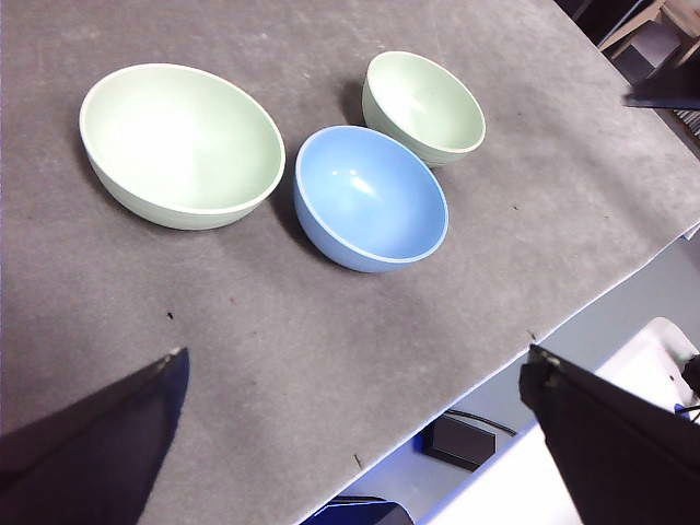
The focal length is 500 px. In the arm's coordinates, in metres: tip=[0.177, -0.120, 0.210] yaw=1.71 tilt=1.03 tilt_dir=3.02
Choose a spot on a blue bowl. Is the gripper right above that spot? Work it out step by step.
Blue bowl: at (371, 197)
Going straight down, the gripper lands at: (219, 503)
Gap right in the image: about 0.097 m
Gap up in the image: about 0.264 m
Image right, in the arm's axes = (cos(yaw), sin(yaw)) = (cos(1.71), sin(1.71)) = (-0.139, 0.990)
Image up, in the arm's axes = (-sin(yaw), cos(yaw)) = (-0.990, -0.139)
Move = gap right * image right + gap up * image up = 0.097 * (-0.139, 0.990) + 0.264 * (-0.990, -0.139) = (-0.275, 0.059) m
Goal = tip + move = (0.177, -0.120) + (-0.275, 0.059) = (-0.098, -0.061) m
Distance to move = sqrt((-0.275)^2 + 0.059^2) = 0.281 m
Lined up (within 0.02 m)? 0.281 >= 0.02, so no
